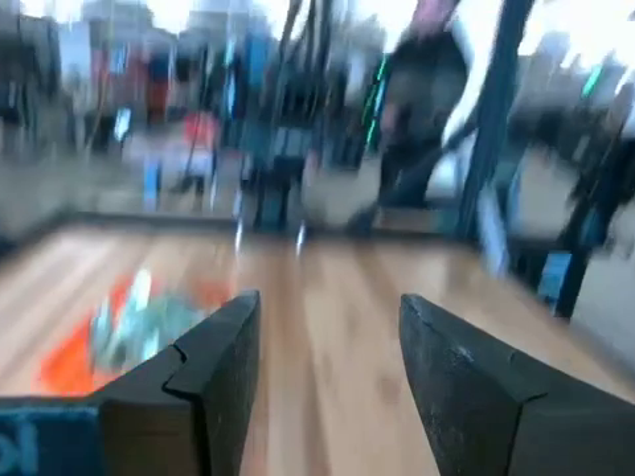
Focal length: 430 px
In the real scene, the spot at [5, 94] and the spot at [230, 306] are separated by 367 cm, point to point.
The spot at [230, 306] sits 10 cm from the camera.
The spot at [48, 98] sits 288 cm from the camera.
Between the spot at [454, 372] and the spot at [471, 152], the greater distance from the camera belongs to the spot at [471, 152].
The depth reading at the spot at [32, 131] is 294 cm.
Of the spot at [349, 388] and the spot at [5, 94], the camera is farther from the spot at [5, 94].
